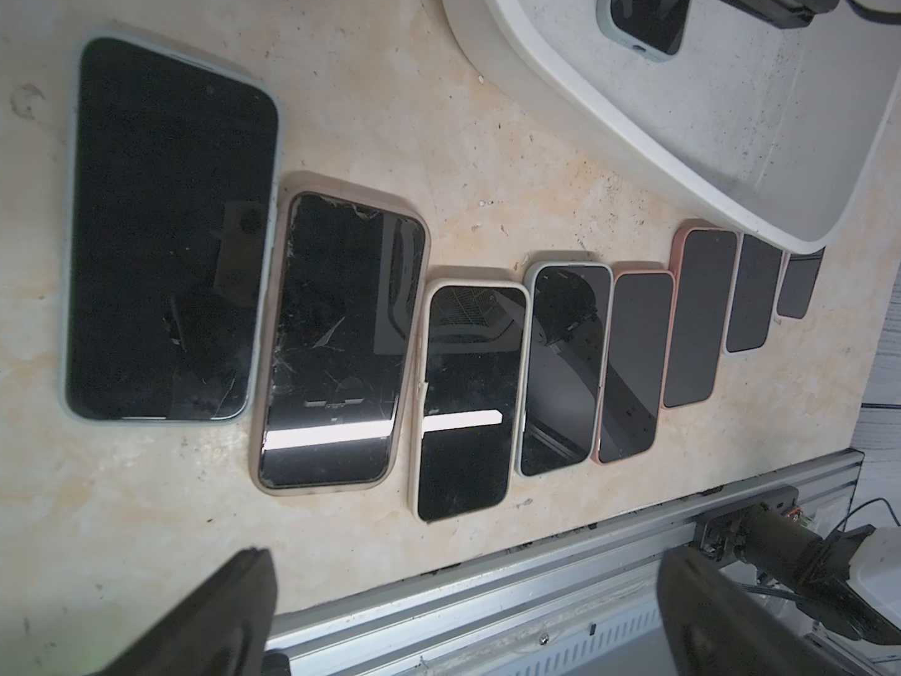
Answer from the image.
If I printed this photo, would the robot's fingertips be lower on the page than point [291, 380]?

yes

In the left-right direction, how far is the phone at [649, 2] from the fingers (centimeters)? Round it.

right by 12 centimetres

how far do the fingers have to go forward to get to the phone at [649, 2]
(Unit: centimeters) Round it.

approx. 26 centimetres

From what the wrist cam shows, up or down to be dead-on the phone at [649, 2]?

up

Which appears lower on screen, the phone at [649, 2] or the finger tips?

the finger tips

